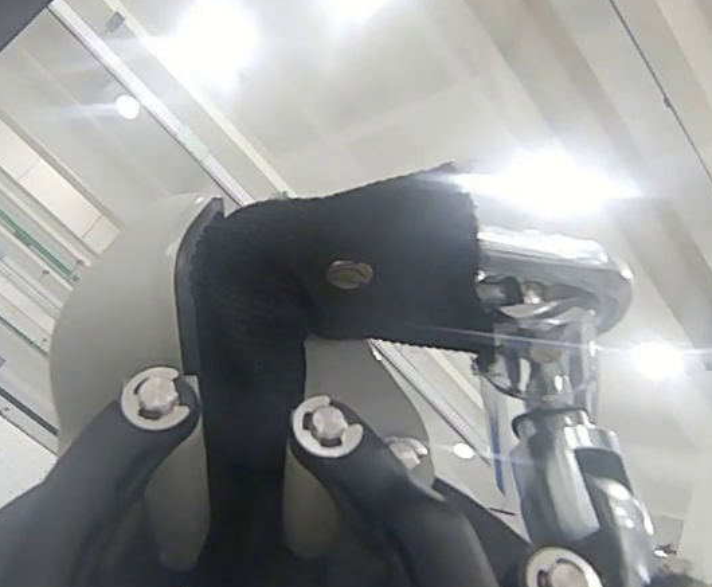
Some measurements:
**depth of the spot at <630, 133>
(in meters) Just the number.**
6.860

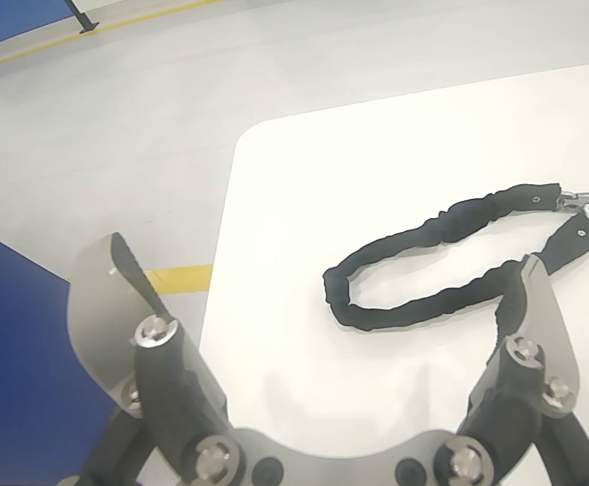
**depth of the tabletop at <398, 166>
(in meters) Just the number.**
0.402

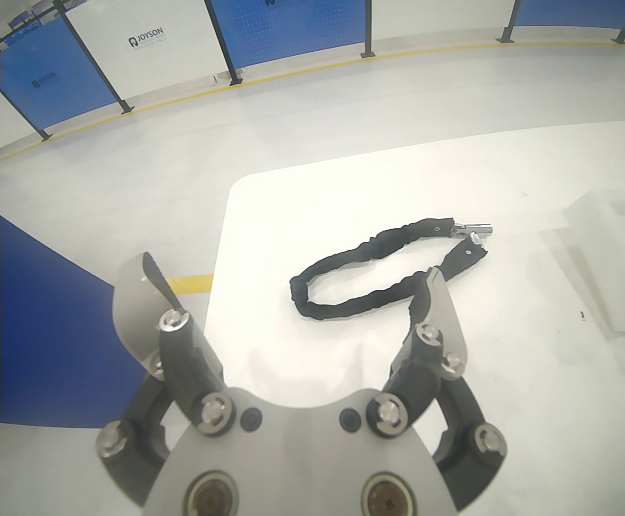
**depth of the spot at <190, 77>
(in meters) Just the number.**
2.513

